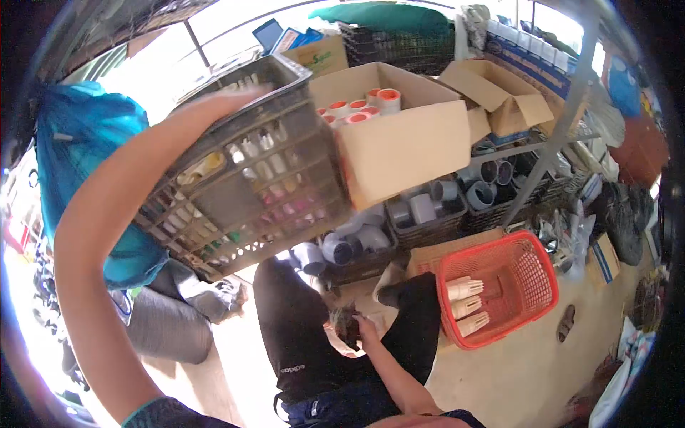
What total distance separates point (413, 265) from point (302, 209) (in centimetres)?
64.1

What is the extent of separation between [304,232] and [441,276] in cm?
44.0

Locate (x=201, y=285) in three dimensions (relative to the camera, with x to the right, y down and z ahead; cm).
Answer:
(-86.9, 44.7, 114.7)

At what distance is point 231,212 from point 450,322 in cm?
60.0

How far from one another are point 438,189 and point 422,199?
0.095m

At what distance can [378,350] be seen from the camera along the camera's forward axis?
0.497m

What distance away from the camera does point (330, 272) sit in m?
0.926

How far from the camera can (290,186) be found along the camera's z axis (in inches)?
12.84

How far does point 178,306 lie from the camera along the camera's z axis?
3.326 ft

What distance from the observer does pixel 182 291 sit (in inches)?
42.95

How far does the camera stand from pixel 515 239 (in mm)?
612

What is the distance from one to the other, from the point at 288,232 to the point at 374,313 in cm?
85.4

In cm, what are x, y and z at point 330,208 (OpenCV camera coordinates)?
(-1.6, -1.2, 39.7)

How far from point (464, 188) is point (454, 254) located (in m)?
0.391

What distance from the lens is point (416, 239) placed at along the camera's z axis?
0.951 meters

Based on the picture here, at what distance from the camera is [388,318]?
1.023 meters

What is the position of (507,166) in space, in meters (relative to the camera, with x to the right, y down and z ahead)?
(0.846, -0.243, 0.851)

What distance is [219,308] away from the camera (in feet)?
3.750
